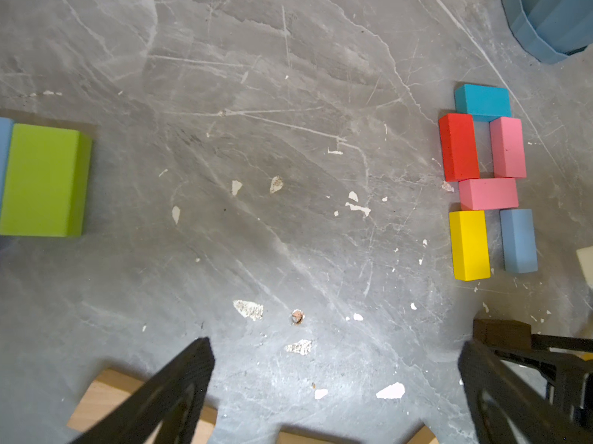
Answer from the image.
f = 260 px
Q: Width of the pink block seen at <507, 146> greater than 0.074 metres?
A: nope
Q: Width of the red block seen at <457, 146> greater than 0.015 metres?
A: yep
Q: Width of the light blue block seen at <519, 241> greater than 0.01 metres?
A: yep
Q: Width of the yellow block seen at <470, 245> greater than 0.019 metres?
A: yep
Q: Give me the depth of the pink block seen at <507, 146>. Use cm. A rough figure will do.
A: The pink block seen at <507, 146> sits about 27 centimetres away.
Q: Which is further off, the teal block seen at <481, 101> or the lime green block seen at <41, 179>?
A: The farther one is the teal block.
